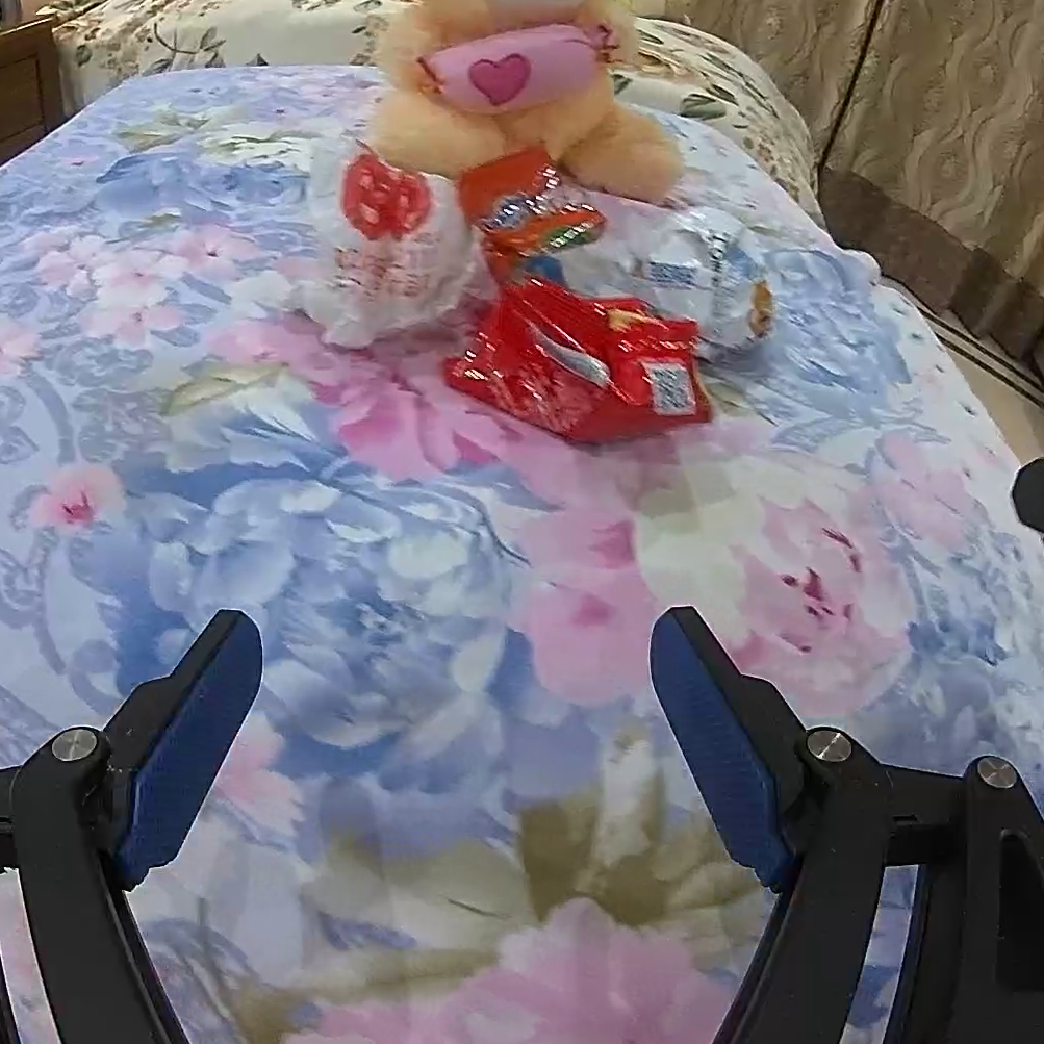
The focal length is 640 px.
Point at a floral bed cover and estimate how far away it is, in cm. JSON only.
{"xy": [375, 556], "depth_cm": 18.0}
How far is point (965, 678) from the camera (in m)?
0.168
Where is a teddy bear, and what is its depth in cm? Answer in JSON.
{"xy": [512, 46], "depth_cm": 28.9}
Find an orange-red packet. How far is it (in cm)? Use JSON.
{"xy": [531, 207], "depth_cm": 25.2}
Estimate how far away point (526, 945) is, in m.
0.112
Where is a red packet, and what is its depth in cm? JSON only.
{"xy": [581, 367], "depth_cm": 19.4}
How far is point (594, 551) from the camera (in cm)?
19.2
